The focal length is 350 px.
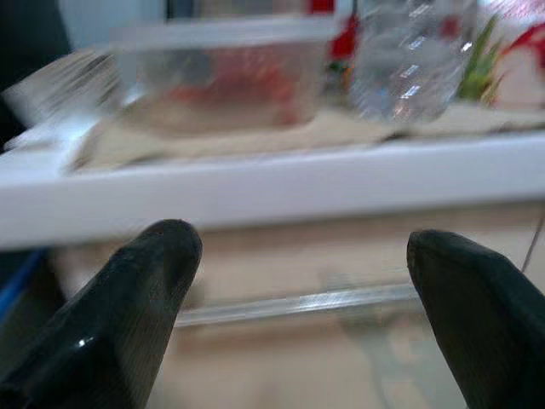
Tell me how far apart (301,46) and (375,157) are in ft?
0.24

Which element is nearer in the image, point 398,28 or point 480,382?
point 480,382

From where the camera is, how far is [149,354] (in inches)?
2.82

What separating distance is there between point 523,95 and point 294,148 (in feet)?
0.52

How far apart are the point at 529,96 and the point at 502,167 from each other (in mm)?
65

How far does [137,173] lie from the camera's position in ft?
0.55

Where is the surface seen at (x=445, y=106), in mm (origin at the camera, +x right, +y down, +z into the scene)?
(114, -69, 229)

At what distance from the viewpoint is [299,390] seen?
294mm

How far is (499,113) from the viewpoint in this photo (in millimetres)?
224

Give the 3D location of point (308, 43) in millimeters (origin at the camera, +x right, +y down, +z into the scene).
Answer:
(19, -92, 189)

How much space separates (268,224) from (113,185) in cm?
8.3

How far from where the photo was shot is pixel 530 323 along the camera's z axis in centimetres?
5.8

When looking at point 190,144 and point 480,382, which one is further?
point 190,144

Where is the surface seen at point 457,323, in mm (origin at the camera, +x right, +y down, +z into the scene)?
(41, 26, 77)

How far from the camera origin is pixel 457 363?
0.08m

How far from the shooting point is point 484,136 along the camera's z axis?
0.19 meters

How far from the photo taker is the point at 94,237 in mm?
180

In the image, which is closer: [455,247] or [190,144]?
[455,247]

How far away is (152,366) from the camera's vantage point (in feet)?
0.24

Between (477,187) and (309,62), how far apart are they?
0.12m

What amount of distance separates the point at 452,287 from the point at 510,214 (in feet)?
0.60
